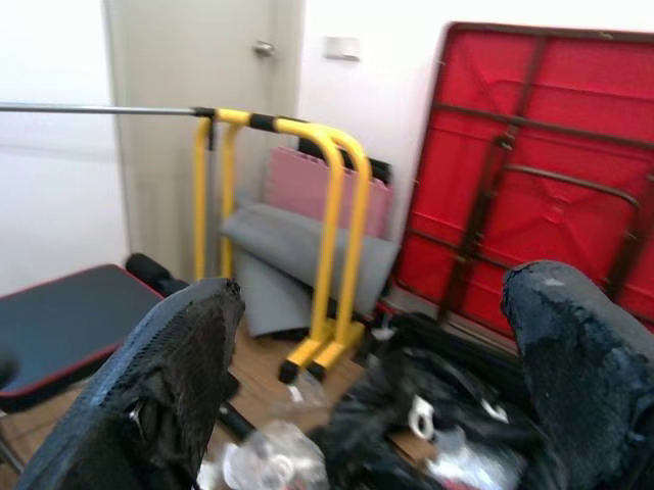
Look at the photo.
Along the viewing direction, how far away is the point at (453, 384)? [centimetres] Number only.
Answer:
103
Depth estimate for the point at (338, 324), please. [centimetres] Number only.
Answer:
135
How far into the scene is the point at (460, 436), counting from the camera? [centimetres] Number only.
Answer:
96
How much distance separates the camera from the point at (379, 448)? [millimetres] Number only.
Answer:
882
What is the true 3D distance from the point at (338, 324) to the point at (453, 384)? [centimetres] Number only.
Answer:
43
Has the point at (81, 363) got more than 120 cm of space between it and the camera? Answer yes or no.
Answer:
no
